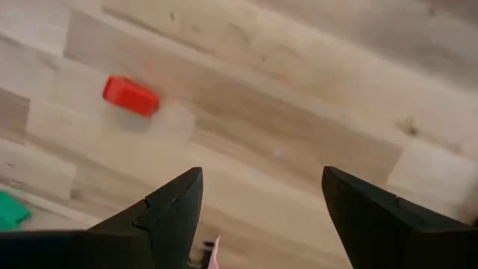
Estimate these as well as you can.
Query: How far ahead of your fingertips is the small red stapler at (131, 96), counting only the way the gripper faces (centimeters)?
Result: 8.4 cm
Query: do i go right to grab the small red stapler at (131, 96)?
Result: nope
